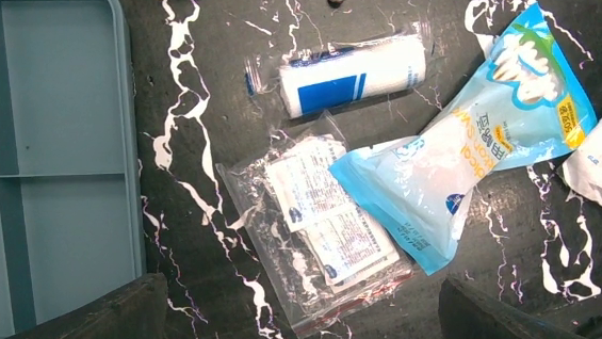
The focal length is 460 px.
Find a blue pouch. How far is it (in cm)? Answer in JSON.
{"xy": [515, 120], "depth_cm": 27.9}
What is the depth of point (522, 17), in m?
0.28
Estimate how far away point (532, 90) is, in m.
0.28
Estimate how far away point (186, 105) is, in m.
0.28
